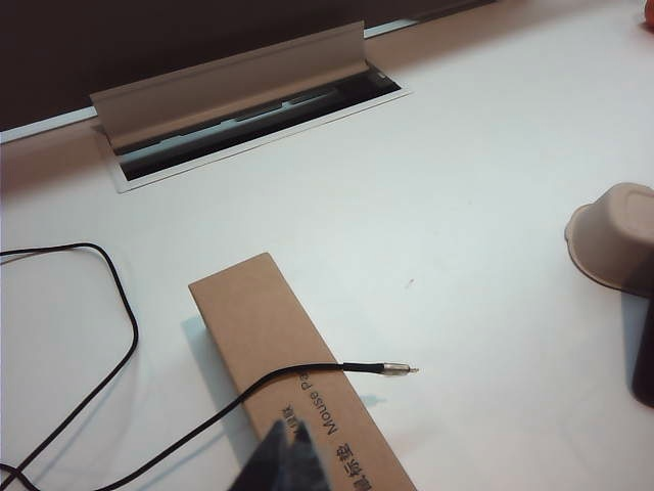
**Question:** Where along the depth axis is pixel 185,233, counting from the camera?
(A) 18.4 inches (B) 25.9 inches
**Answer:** A

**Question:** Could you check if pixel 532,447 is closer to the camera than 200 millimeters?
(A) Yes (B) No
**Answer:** B

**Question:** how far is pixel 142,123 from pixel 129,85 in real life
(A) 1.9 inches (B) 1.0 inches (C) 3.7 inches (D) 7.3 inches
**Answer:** A

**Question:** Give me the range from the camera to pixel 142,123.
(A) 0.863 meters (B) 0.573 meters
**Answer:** B

